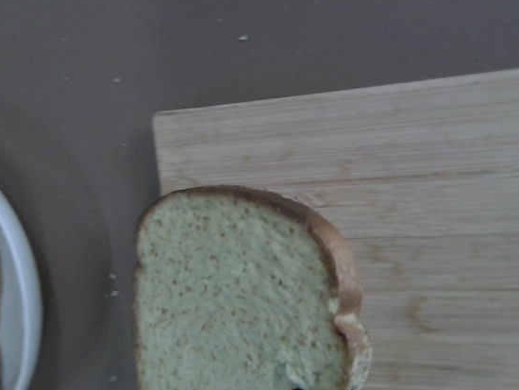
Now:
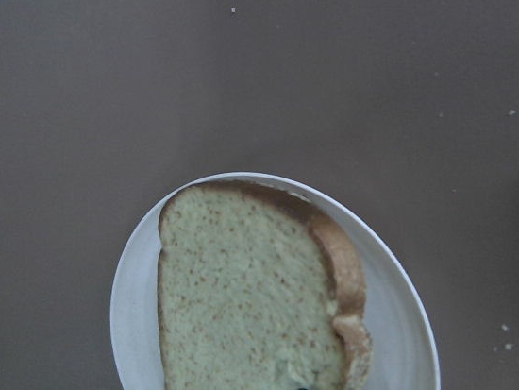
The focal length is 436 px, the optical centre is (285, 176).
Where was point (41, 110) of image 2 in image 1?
out of view
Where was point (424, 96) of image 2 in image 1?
[55, 73]
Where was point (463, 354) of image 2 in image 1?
[84, 317]
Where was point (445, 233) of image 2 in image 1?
[71, 203]
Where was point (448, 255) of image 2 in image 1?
[73, 224]
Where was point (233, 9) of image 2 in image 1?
out of view
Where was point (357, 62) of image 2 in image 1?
[3, 36]
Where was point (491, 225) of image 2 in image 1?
[104, 196]
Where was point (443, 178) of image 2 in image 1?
[69, 151]
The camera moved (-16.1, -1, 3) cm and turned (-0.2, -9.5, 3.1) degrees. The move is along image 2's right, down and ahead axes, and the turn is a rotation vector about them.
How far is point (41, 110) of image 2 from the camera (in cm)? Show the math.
Same point in image 1: out of view, so can't triangulate
Depth: about 33.8 cm
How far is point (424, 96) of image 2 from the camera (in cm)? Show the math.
Same point in image 1: (55, 73)
Lens distortion: small
Corrected for the turn = (55, 73) rotated by (0.2, 9.5, -3.1) degrees = (136, 88)
Shift in x = 136 - 424 = -288 px
Pixels from centre = 136 - 285 = -149 px
Depth = (focal length * move right - pixels from centre * move ahead) / shift = (436 * (-16.1) - (-149) * 3) / (-288) = (-7019.6 - (-447)) / (-288) = -6572.6 / (-288) = 22.8 cm
